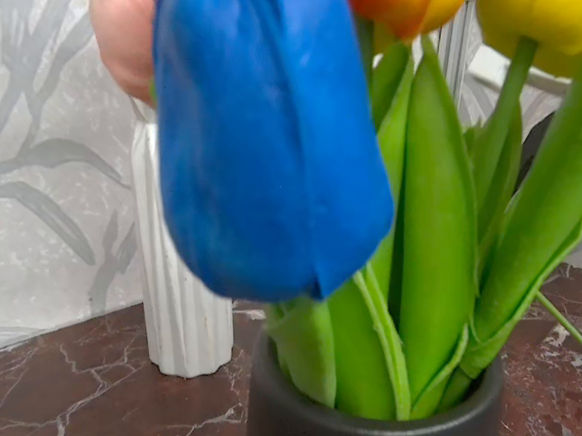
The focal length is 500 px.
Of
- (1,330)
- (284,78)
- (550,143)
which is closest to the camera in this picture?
(284,78)

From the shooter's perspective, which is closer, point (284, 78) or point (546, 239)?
point (284, 78)

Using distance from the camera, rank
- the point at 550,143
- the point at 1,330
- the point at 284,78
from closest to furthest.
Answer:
the point at 284,78 → the point at 550,143 → the point at 1,330

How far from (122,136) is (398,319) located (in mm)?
515

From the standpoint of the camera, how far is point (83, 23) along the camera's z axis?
52.9 centimetres

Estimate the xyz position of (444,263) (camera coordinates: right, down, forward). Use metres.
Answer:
(0.037, 0.011, 0.118)

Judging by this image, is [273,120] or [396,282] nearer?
[273,120]

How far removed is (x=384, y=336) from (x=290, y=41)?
0.074 m

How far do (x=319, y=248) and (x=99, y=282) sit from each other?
58.6 cm

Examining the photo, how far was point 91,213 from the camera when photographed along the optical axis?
0.576 m

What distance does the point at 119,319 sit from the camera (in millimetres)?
555

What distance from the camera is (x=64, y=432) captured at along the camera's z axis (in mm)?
395

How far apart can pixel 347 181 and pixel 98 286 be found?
59.2 centimetres

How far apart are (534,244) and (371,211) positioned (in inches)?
2.54

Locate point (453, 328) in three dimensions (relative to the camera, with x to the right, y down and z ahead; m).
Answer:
(0.041, 0.026, 0.123)

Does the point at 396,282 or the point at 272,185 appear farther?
the point at 396,282

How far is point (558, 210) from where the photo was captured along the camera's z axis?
10.9cm

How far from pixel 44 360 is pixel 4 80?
25.6 centimetres

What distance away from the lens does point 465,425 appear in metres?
0.114

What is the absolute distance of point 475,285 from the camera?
0.404ft

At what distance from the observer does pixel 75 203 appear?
0.562 meters

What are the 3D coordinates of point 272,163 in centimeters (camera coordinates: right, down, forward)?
(-0.2, -0.6, 5.8)

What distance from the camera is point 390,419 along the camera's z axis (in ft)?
0.402
